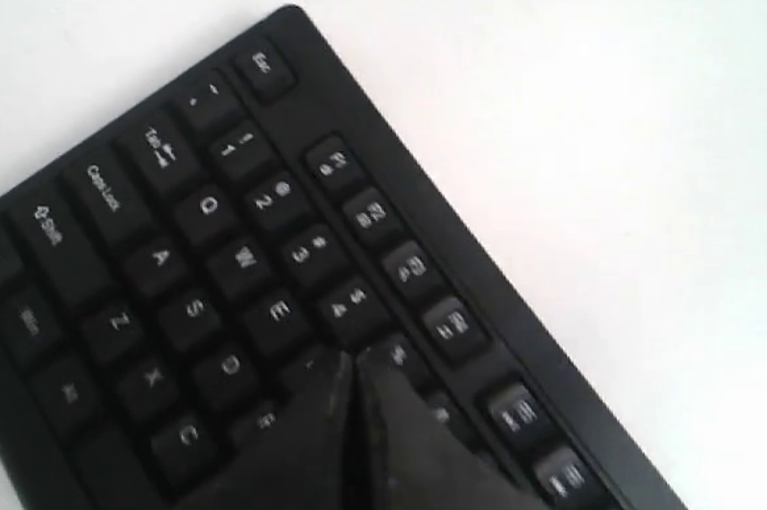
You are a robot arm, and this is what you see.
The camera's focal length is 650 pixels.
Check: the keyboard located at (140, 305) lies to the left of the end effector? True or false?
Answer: true
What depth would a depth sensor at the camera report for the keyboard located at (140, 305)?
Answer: 18.0 cm
